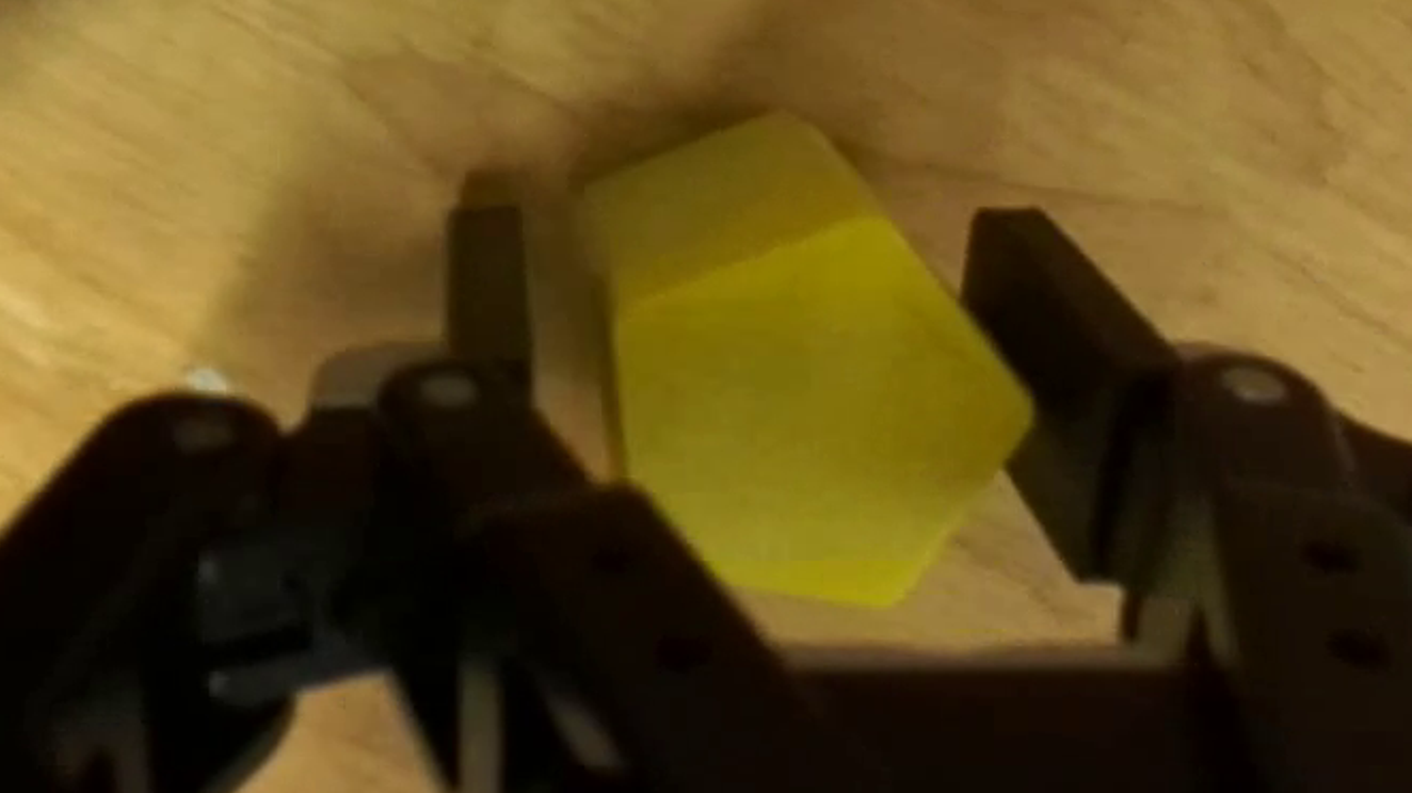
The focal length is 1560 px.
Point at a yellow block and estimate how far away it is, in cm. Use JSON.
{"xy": [803, 406], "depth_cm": 14.3}
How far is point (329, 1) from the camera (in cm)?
17.0
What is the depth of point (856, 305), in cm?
14.2
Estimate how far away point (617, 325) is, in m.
0.143
